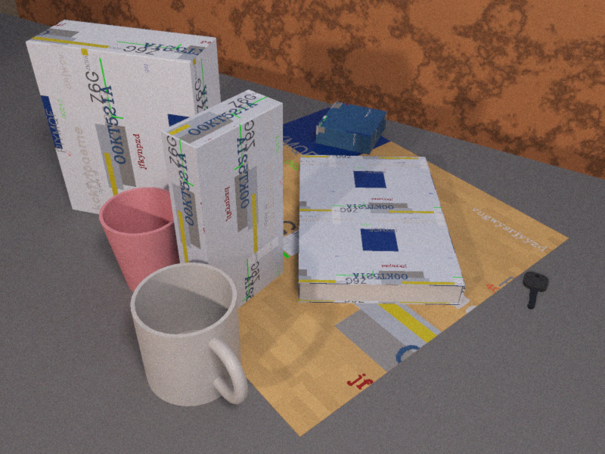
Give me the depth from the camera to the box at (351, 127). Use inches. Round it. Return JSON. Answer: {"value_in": 30}
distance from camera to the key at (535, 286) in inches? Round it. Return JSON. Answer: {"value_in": 22}
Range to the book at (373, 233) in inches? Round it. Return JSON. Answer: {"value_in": 23}
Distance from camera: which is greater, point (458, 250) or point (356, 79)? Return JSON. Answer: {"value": "point (356, 79)"}
